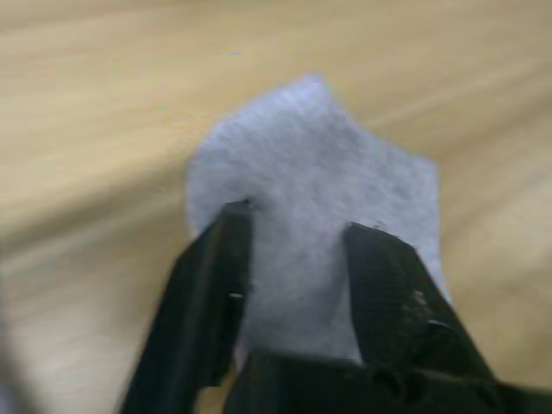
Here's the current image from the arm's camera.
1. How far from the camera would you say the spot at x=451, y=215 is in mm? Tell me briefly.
139 millimetres or so.
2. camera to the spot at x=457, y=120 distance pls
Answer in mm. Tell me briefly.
Close to 160 millimetres.
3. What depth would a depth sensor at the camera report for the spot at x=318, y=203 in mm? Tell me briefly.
113 millimetres, roughly.
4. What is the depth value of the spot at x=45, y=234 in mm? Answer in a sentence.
I'd estimate 105 millimetres.
